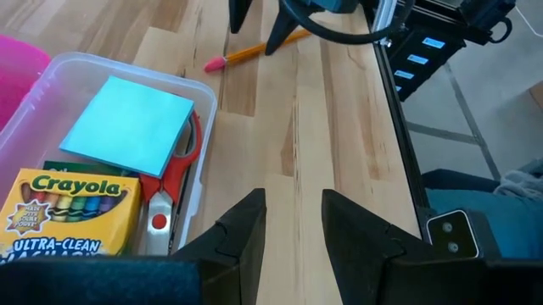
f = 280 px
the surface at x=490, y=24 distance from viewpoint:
19.9 inches
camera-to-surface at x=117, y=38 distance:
11.4 inches
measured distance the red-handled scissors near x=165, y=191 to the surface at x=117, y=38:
7.6 inches
